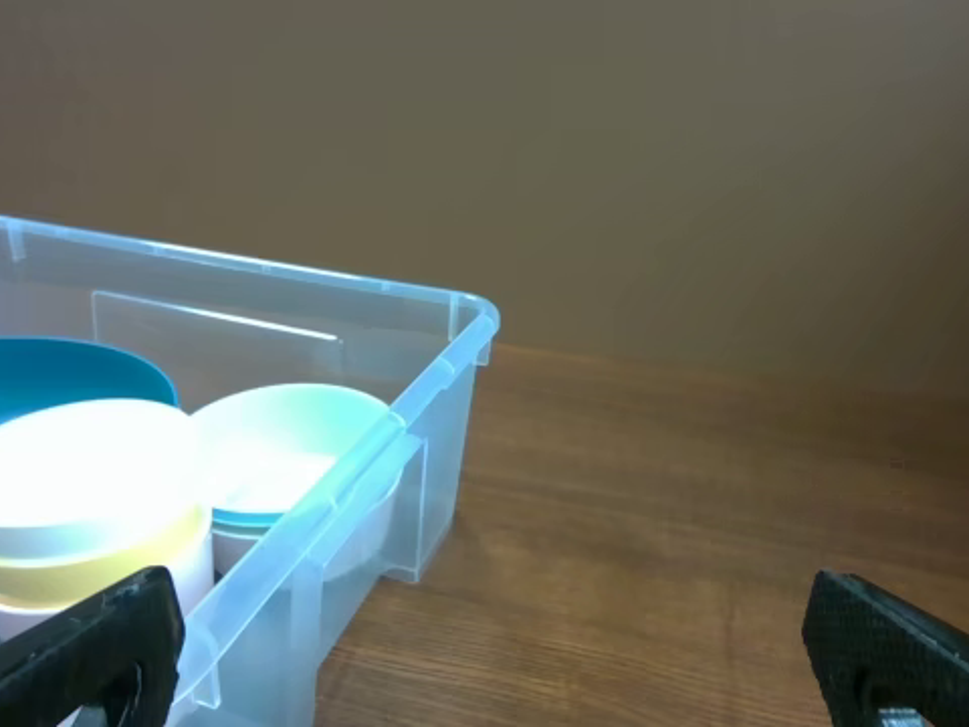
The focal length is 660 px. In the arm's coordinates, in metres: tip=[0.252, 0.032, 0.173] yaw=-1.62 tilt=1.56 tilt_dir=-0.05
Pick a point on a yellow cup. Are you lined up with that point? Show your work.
Yellow cup: at (39, 582)
Spot straight below the gripper: below the picture
Gap right in the picture ≈ -0.139 m
Gap up in the picture ≈ 0.078 m
Picture right, in the arm's axes = (cos(yaw), sin(yaw)) = (cos(-1.62), sin(-1.62)) = (-0.049, -0.999)
Picture up, in the arm's axes = (-sin(yaw), cos(yaw)) = (0.999, -0.049)
Move = gap right × picture right + gap up × picture up = -0.139 × (-0.049, -0.999) + 0.078 × (0.999, -0.049) = (0.085, 0.135) m
New position = tip + move = (0.252, 0.032) + (0.085, 0.135) = (0.337, 0.167) m
Length of the move = √(0.085² + 0.135²) = 0.160 m
Lined up (within 0.02 m)? 0.160 ≥ 0.02, so no
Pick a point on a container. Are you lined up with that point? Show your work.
Container: at (241, 322)
Spot straight below the gripper: below the picture
Gap right in the picture ≈ -0.164 m
Gap up in the picture ≈ 0.306 m
Picture right, in the arm's axes = (cos(yaw), sin(yaw)) = (cos(-1.62), sin(-1.62)) = (-0.049, -0.999)
Picture up, in the arm's axes = (-sin(yaw), cos(yaw)) = (0.999, -0.049)
Move = gap right × picture right + gap up × picture up = -0.164 × (-0.049, -0.999) + 0.306 × (0.999, -0.049) = (0.314, 0.149) m
New position = tip + move = (0.252, 0.032) + (0.314, 0.149) = (0.566, 0.181) m
Length of the move = √(0.314² + 0.149²) = 0.348 m
Lined up (within 0.02 m)? 0.348 ≥ 0.02, so no
